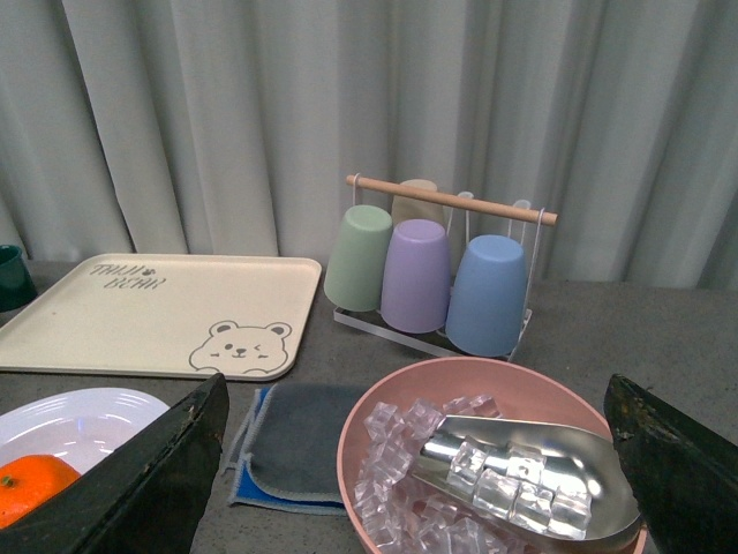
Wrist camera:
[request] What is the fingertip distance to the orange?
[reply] About 14.7 inches
